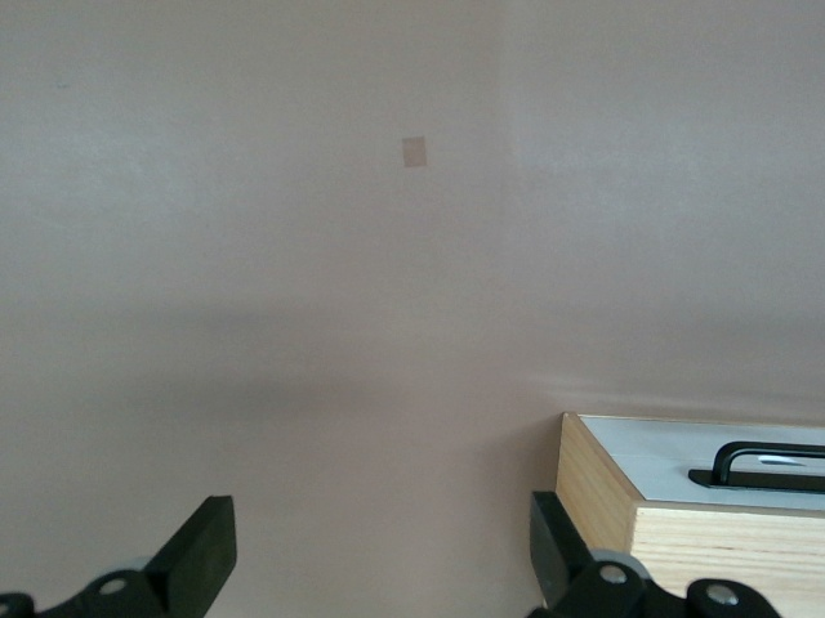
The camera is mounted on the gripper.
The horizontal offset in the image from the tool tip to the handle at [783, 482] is 31.0 centimeters right.
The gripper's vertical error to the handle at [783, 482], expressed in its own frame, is 9.6 centimeters down.
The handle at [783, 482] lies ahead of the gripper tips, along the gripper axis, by 23.4 centimeters.
